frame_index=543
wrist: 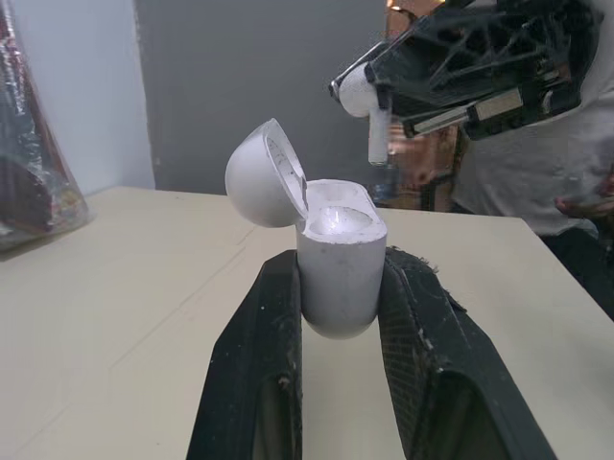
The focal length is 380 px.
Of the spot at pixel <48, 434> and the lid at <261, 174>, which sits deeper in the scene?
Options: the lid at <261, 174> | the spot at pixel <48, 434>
the spot at pixel <48, 434>
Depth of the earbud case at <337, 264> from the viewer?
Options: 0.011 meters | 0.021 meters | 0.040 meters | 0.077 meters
0.077 meters
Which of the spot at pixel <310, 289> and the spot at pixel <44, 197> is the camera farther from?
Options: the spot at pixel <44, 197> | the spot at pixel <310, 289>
the spot at pixel <44, 197>
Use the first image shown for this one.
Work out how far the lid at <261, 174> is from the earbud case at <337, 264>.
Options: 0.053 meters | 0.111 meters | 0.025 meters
0.025 meters
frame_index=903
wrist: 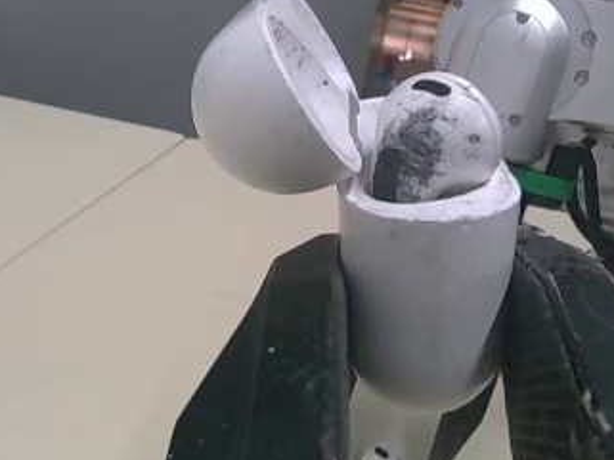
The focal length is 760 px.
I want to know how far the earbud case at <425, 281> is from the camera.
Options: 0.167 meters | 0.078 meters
0.078 meters
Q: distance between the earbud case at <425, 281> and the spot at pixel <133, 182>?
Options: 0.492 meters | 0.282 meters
0.492 meters
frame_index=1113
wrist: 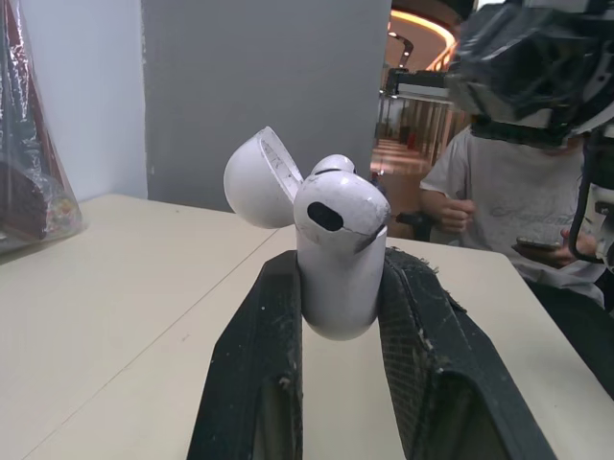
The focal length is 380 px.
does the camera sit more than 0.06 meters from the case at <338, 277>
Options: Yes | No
Yes
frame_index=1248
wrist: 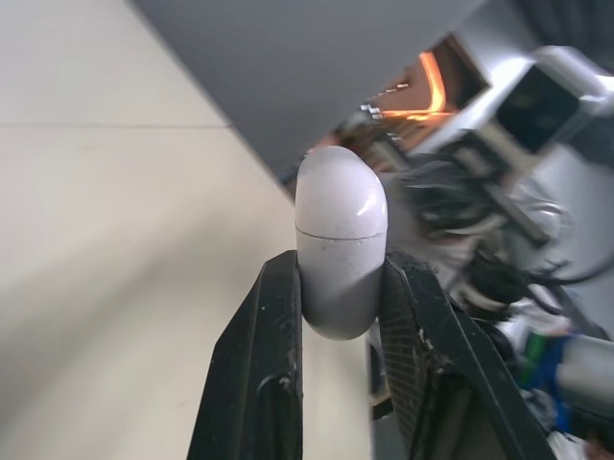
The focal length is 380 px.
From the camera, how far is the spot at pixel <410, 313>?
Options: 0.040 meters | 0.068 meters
0.068 meters
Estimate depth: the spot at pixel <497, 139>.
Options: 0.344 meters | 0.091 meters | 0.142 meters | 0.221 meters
0.221 meters
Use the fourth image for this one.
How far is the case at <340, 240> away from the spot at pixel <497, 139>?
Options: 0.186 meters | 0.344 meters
0.186 meters
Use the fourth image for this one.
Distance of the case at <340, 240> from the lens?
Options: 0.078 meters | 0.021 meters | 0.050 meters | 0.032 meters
0.078 meters
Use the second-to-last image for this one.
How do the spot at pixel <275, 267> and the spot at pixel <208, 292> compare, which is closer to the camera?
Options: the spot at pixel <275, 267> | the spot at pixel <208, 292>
the spot at pixel <275, 267>
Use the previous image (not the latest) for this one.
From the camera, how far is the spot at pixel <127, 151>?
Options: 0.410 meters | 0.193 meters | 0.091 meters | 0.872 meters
0.872 meters
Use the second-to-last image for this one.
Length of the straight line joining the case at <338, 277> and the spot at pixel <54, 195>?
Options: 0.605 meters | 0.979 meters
0.605 meters
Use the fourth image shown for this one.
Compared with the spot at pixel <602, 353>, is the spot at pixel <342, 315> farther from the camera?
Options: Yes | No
No
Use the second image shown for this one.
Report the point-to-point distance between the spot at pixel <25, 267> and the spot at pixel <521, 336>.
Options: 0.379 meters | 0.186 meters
0.379 meters
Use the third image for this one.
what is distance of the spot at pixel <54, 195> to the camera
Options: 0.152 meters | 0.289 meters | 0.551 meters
0.551 meters
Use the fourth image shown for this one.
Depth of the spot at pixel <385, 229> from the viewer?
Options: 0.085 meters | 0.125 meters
0.085 meters
